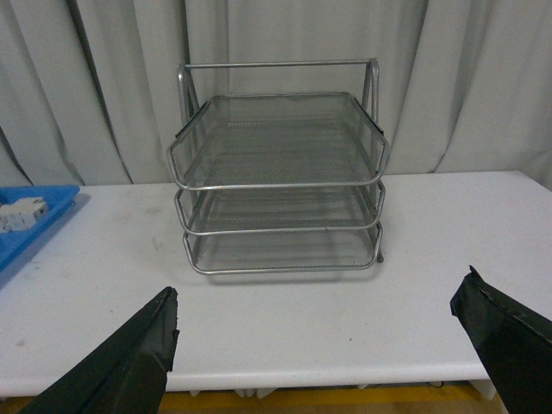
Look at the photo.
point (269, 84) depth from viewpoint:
63.5 cm
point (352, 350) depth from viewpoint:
38.2 cm
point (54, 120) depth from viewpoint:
65.3 cm
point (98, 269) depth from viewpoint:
51.9 cm
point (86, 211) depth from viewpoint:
65.9 cm
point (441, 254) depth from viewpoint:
52.2 cm
